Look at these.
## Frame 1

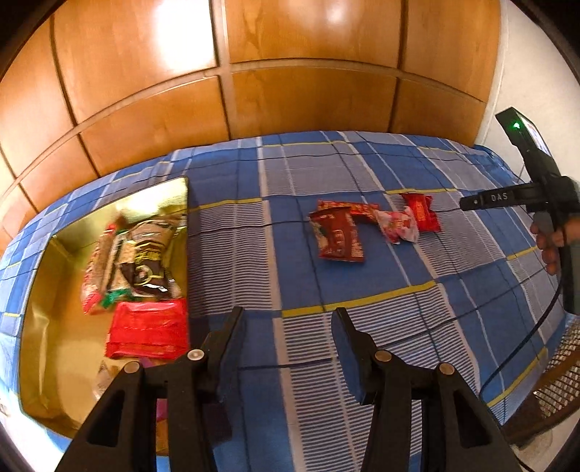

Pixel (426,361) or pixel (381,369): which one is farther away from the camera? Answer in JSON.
{"estimate": "pixel (426,361)"}

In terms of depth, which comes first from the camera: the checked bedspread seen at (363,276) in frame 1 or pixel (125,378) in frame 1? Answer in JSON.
{"estimate": "pixel (125,378) in frame 1"}

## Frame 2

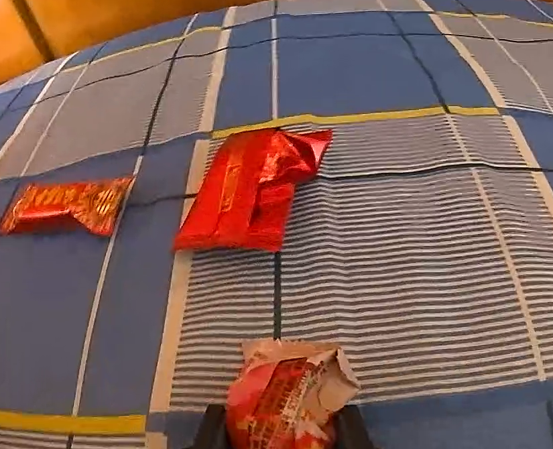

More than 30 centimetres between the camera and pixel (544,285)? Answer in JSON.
{"estimate": false}

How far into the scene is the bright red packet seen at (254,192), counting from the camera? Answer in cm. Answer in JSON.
{"estimate_cm": 16.9}

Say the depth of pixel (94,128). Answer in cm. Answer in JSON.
{"estimate_cm": 26.0}

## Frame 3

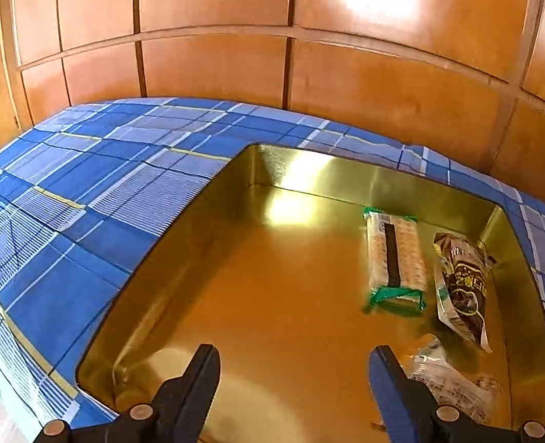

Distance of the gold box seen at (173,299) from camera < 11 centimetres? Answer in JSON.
{"estimate": false}

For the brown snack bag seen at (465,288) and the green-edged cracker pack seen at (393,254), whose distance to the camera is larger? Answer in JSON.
{"estimate": "green-edged cracker pack"}

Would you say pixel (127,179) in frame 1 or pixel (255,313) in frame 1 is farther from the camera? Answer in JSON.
{"estimate": "pixel (127,179) in frame 1"}

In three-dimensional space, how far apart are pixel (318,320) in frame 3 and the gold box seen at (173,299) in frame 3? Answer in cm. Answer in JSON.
{"estimate_cm": 11.1}

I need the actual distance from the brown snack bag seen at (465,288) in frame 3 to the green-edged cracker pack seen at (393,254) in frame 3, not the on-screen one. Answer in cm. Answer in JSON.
{"estimate_cm": 6.6}

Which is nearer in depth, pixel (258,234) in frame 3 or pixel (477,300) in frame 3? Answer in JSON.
{"estimate": "pixel (477,300) in frame 3"}

